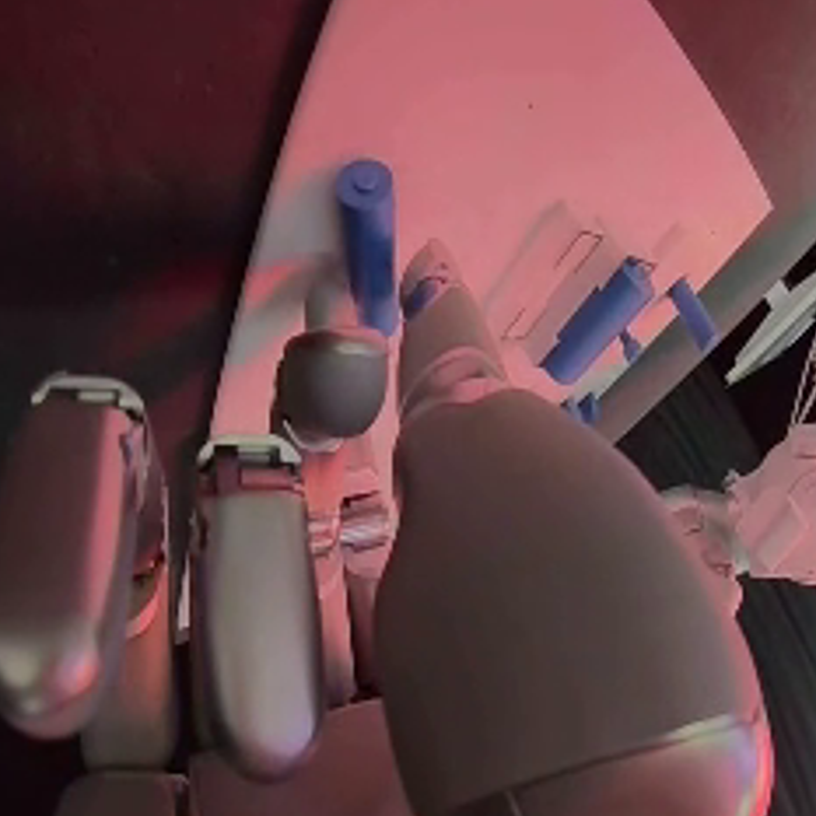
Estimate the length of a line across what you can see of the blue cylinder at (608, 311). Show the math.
Physical span ≈ 6.3 cm
Edge pixels: (548, 372), (649, 271)
Apparent span = sqrt((649 - 548)^2 + (372 - 271)^2) = 143 px
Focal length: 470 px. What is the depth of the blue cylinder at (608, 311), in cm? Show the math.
Depth = focal length * physical span / apparent span = 470 * 6.3 / 143 = 20.7 cm
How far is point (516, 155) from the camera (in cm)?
13.9
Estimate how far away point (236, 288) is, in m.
0.126
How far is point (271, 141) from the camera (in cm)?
9.9
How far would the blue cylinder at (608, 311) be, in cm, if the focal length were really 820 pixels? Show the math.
Depth = focal length * physical span / apparent span = 820 * 6.3 / 143 = 36.1 cm
